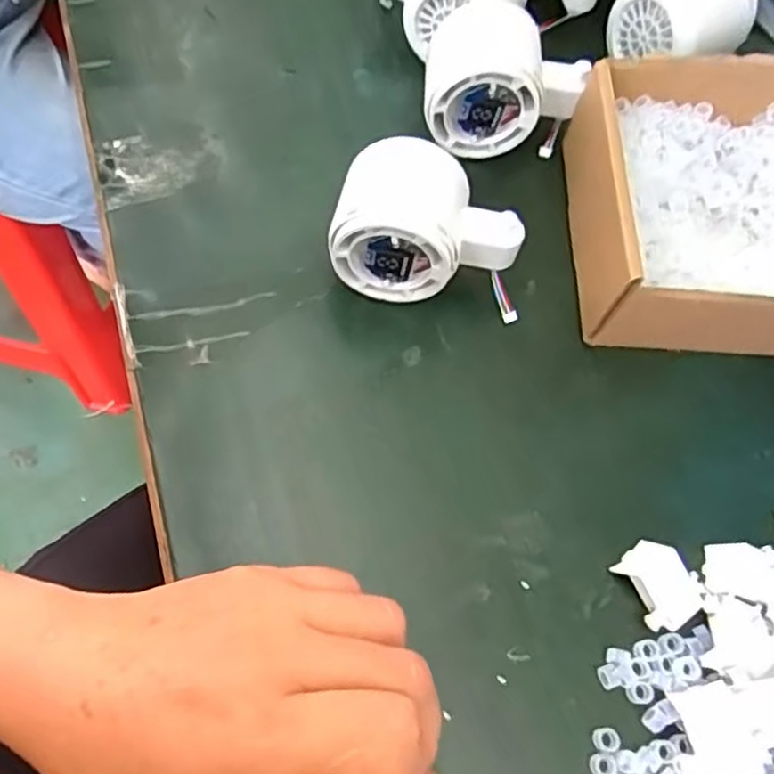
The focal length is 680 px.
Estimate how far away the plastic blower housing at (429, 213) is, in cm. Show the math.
Opposite edges: (328, 227), (524, 227)
Physical size: about 9.1 cm
Apparent size = 524 - 328 = 196 px
Distance from the camera = focal length * physical size / apparent size = 680 * 9.1 / 196 = 31.6 cm
